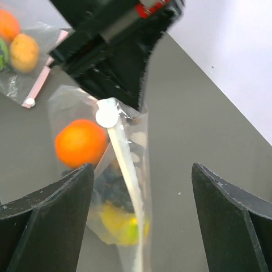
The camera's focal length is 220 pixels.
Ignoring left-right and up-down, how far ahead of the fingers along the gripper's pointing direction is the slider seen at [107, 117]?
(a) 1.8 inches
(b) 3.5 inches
(a) 1.8 inches

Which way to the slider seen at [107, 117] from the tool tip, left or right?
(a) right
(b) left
(b) left

